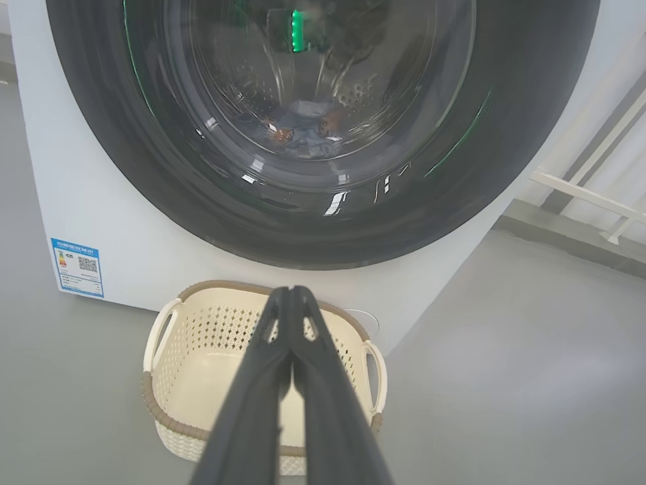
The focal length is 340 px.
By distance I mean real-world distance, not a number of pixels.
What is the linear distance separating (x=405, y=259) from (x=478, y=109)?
0.225 meters

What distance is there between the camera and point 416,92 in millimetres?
369

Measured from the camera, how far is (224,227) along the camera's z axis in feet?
1.344

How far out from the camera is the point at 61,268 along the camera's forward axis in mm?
490

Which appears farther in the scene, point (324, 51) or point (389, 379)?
point (389, 379)

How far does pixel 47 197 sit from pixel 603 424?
1.158 m

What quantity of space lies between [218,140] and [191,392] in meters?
0.377

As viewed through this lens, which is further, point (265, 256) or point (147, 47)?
point (265, 256)

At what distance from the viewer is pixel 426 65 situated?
35.1cm

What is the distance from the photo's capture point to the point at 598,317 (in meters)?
1.160

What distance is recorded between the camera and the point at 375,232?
1.376ft

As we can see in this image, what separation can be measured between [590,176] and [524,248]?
0.488m

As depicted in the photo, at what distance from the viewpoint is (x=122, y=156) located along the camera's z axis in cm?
35.9

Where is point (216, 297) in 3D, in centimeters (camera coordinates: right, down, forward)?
(-16.2, 8.7, 50.8)

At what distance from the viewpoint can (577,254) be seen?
5.081ft

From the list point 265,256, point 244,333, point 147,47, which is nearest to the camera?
point 147,47

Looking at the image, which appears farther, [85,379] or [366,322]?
[366,322]

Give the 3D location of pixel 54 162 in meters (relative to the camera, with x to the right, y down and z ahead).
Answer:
(-0.328, -0.099, 0.391)

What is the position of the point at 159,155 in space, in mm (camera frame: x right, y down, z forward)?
(-179, -95, 363)

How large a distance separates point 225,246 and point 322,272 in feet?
0.511

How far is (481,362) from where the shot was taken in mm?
771

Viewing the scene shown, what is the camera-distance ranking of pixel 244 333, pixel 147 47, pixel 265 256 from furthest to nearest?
pixel 244 333 > pixel 265 256 > pixel 147 47

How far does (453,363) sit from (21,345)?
794 mm
